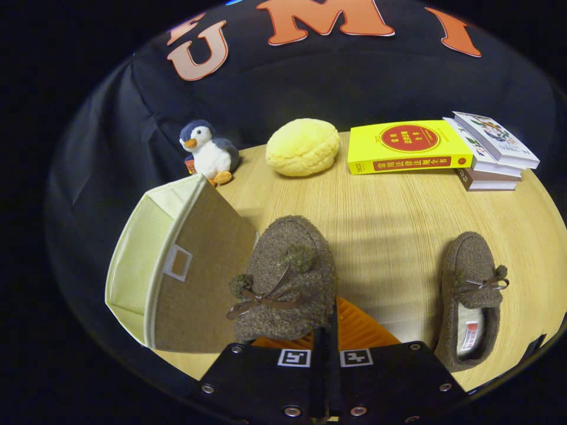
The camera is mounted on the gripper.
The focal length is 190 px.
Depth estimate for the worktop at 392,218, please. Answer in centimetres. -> 29.0 centimetres
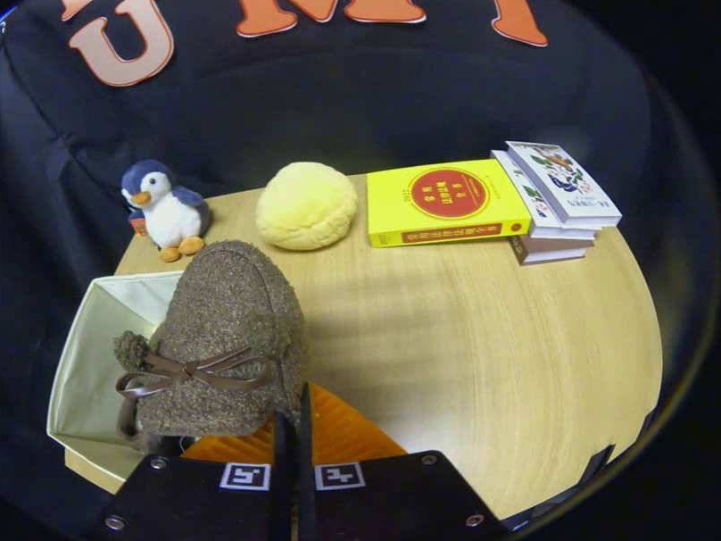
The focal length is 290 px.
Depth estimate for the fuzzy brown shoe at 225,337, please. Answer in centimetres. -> 12.2 centimetres
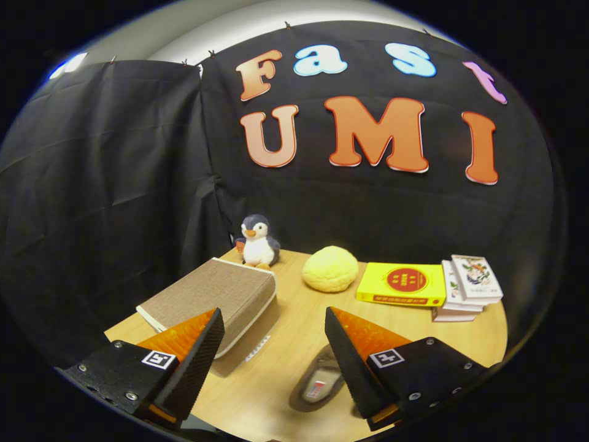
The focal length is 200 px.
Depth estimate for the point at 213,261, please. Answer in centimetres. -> 49.2 centimetres
